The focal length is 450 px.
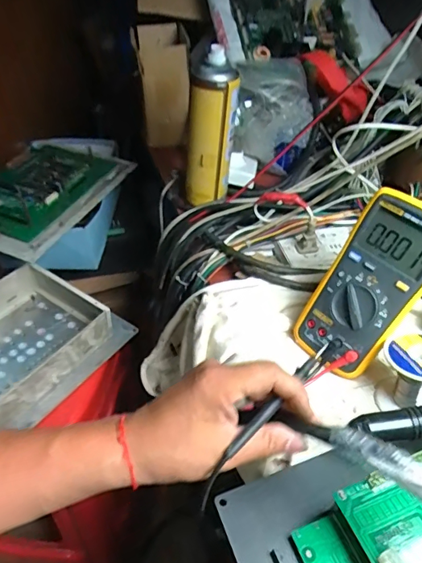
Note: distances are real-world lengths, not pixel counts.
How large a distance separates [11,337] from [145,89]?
467 mm

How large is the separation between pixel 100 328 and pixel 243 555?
426 millimetres

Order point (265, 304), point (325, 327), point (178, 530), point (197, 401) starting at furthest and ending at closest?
point (178, 530)
point (265, 304)
point (325, 327)
point (197, 401)

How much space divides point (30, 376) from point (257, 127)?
0.501 meters

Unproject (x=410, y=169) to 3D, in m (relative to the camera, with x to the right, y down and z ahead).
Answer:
(0.301, -0.169, 0.681)

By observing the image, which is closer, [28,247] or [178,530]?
[28,247]

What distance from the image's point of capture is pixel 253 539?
349 mm

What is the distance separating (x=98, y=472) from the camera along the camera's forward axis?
0.308m

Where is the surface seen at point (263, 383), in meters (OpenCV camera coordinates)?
(0.036, 0.070, 0.310)

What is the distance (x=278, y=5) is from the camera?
0.745 metres

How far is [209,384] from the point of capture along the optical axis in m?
0.308

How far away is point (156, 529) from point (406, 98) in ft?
2.849

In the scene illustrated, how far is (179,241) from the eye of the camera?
0.639 metres

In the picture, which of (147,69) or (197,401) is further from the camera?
(147,69)

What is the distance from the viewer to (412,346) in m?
0.410

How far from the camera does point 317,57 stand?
0.722 m

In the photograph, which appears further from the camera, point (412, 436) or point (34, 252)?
point (34, 252)

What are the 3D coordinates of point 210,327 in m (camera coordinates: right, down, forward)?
(-0.001, 0.051, 0.501)

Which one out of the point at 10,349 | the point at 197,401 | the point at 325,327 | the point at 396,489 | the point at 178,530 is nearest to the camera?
the point at 197,401

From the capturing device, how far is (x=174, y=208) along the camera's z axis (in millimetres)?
682

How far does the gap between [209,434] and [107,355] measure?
1.478ft

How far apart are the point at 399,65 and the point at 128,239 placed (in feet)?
1.941

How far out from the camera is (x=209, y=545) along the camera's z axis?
86.3cm
